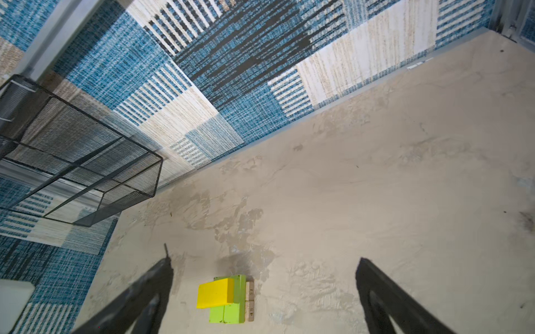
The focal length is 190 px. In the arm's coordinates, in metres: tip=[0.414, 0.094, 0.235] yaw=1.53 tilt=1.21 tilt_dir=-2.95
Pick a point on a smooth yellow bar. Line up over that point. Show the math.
Smooth yellow bar: pixel (216, 292)
Where the gripper would land: (351, 305)
Offset right in the picture ≈ -0.176 m
Offset up in the picture ≈ 0.019 m
Picture right, in the arm's axes = (cos(yaw), sin(yaw)) = (cos(1.53), sin(1.53)) = (0.041, 0.999)
Picture up, in the arm's axes = (-sin(yaw), cos(yaw)) = (-0.999, 0.041)
Move = offset right · picture right + offset up · picture up = -0.176 · (0.041, 0.999) + 0.019 · (-0.999, 0.041) = (-0.026, -0.175) m
Goal = tip + move = (0.414, 0.094) + (-0.026, -0.175) = (0.388, -0.081) m
Length of the move = √((-0.026)² + (-0.175)²) = 0.177 m
Lined up to begin with (within 0.02 m)? 0.177 ≥ 0.02, so no
